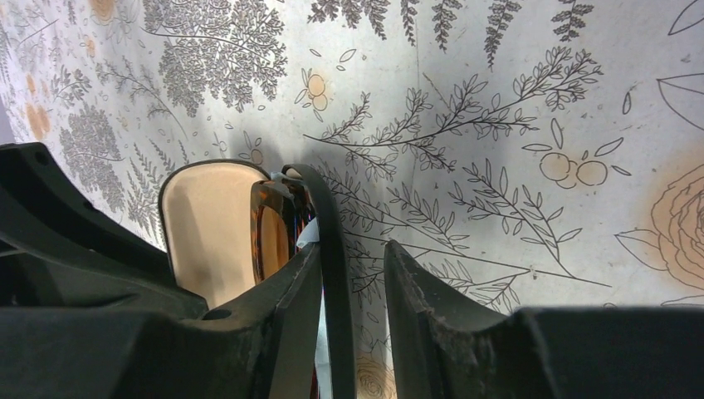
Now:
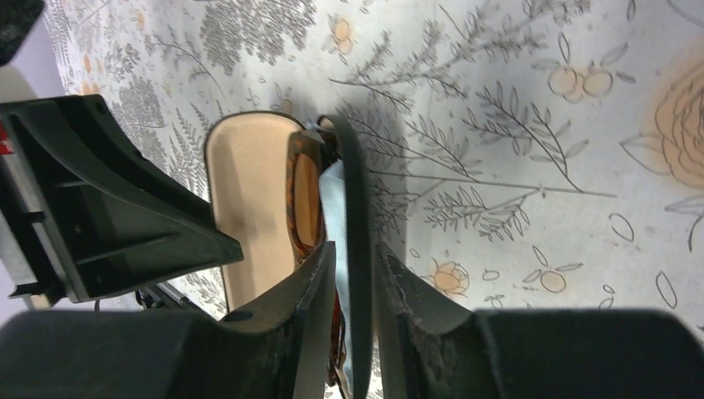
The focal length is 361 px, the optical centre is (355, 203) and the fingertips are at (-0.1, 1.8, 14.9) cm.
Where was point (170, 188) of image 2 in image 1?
[124, 241]
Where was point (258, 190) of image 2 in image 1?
[223, 240]
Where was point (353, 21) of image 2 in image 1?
[328, 77]
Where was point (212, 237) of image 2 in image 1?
[173, 296]
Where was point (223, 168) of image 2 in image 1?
[182, 220]
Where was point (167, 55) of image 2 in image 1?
[122, 87]
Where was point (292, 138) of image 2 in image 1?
[257, 188]
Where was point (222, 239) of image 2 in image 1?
[186, 297]
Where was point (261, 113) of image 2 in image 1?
[225, 162]
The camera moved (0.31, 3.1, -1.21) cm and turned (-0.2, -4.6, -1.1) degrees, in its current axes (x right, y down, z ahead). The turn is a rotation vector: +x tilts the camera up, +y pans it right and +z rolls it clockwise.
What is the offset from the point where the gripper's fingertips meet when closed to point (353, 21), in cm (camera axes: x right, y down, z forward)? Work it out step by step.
In image 1: (328, 77)
Lens distortion: small
With the camera's turn undone = (328, 77) rotated by (0.2, 4.6, 1.1) degrees = (359, 76)
Parallax in y = 76 - 21 = 55 px
Pixels from centre = 76 - 203 = -127 px
Depth = (focal length · move down - pixels from centre · move ahead) / parallax = (361 · 3.1 - (-127) · (-1.21)) / 55 = (1119.1 - 153.67) / 55 = 965.43 / 55 = 17.6 cm
Right of the camera = (x - centre x) · depth / focal length = (353 - 355) · 17.6 / 361 = -0.1 cm
Down from the camera = (y - centre y) · depth / focal length = (21 - 203) · 17.6 / 361 = -8.9 cm
Offset = (right, down, depth) - fingertips = (-0.1, -8.9, 17.6) - (-0.1, 1.8, 14.9) = (0.0, -10.7, 2.7) cm
Between the fingers? no
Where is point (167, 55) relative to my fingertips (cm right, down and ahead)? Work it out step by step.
In image 1: (122, 87)
Lens distortion: small
With the camera's turn undone = (122, 87) rotated by (0.2, 4.6, 1.1) degrees = (163, 87)
Parallax in y = 87 - 55 = 32 px
Pixels from centre = 87 - 203 = -116 px
Depth = (focal length · move down - pixels from centre · move ahead) / parallax = (361 · 3.1 - (-116) · (-1.21)) / 32 = (1119.1 - 140.36) / 32 = 978.74 / 32 = 30.6 cm
Right of the camera ≈ -16.2 cm
Down from the camera ≈ -12.7 cm
Offset = (right, down, depth) - fingertips = (-16.2, -12.7, 30.6) - (-0.1, 1.8, 14.9) = (-16.1, -14.5, 15.7) cm
Between the fingers? no
